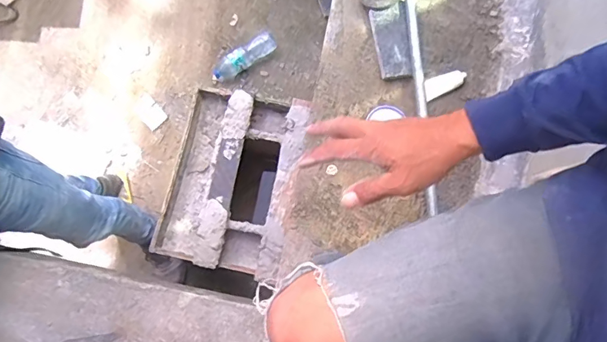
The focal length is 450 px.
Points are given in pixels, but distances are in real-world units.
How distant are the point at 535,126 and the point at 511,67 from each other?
66.6 centimetres

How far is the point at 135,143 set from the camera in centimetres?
171.9

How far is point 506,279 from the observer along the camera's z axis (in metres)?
0.401

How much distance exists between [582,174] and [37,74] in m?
1.936

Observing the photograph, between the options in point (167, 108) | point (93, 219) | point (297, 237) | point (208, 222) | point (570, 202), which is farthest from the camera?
point (167, 108)

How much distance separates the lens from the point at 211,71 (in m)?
1.783

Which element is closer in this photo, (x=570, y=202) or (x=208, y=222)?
(x=570, y=202)

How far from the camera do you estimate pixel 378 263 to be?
42.7 centimetres

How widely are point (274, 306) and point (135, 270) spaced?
1.271 metres

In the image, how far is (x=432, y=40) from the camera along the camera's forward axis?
1016 mm

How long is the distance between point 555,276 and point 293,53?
1.516m

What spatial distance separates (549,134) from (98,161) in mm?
1644

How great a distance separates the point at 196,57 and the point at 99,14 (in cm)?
43.8

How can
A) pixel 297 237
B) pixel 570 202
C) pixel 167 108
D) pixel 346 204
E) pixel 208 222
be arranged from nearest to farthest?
pixel 570 202
pixel 346 204
pixel 297 237
pixel 208 222
pixel 167 108

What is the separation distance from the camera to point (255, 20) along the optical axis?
1.826m

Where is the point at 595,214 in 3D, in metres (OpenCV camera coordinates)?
(0.263, 0.039, 0.406)

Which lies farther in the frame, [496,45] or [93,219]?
[93,219]

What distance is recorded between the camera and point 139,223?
134.3 cm

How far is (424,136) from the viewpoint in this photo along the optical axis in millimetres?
458

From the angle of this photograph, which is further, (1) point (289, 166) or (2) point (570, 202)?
(1) point (289, 166)

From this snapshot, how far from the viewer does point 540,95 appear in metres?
0.405

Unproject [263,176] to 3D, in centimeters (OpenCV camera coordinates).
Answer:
(-15.2, 2.3, 171.6)

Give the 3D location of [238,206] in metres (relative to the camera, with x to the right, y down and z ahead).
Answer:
(-0.239, 0.129, 1.653)
